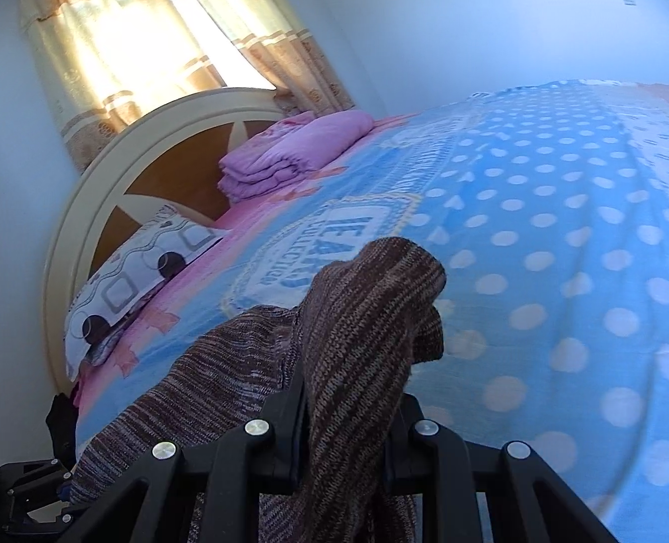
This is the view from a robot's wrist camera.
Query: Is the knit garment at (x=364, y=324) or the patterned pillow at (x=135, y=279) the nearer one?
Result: It looks like the knit garment is nearer.
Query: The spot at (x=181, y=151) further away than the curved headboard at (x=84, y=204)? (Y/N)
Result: Y.
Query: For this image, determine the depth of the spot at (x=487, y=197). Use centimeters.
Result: The spot at (x=487, y=197) sits about 36.1 cm away.
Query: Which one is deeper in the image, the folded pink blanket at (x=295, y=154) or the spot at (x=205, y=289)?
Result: Looks like the folded pink blanket at (x=295, y=154).
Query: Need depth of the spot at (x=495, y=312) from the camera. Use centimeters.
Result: That's 22.3 cm.
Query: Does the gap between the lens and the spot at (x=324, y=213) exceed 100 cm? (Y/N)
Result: N.
